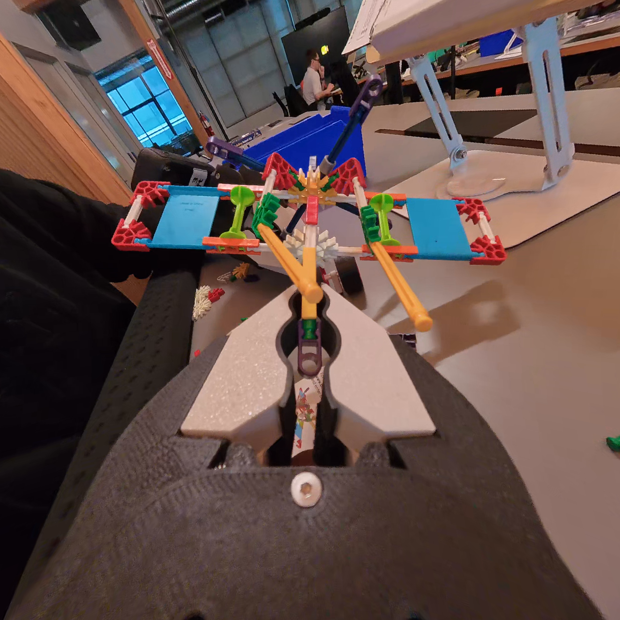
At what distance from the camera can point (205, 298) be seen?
1.223ft

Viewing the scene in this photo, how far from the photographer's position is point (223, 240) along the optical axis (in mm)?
166

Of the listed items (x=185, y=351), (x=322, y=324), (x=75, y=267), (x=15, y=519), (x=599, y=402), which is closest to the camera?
(x=322, y=324)

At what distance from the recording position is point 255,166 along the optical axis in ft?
0.65

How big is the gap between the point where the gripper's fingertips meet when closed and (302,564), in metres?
0.12

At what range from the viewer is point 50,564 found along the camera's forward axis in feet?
0.54

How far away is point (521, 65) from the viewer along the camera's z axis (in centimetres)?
154.1

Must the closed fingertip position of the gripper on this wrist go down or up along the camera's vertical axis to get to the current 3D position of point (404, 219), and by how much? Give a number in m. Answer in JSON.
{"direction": "up", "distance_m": 0.101}

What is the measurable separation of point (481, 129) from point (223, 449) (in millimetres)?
605

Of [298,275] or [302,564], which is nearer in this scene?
[302,564]

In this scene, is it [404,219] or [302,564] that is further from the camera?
[404,219]

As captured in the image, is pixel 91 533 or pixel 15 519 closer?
pixel 91 533

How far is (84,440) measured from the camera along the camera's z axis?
0.23 meters

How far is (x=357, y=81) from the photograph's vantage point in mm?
3594

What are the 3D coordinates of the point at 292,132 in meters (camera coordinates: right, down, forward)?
(-0.040, -0.403, 0.592)

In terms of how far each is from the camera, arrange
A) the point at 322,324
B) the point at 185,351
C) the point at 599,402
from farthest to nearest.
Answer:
the point at 185,351
the point at 599,402
the point at 322,324

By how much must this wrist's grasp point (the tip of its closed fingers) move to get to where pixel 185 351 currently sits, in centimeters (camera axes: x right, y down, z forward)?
(-14.2, 6.2, 14.2)

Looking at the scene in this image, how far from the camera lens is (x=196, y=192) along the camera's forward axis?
0.629 feet

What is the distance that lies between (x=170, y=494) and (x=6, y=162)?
3.044 feet

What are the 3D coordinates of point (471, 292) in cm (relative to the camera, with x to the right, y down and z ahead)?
(13.4, -1.5, 21.6)

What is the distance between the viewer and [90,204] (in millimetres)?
395

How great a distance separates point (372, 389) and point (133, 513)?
0.06 metres

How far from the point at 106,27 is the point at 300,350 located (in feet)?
23.64

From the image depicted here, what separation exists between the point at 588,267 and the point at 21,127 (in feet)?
3.21

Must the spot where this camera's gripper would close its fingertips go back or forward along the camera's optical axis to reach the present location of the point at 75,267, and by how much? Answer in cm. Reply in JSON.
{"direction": "forward", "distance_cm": 20.9}

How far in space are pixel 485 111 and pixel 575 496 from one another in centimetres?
63.3

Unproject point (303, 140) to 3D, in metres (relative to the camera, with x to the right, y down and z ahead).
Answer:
(-0.011, -0.276, 0.424)
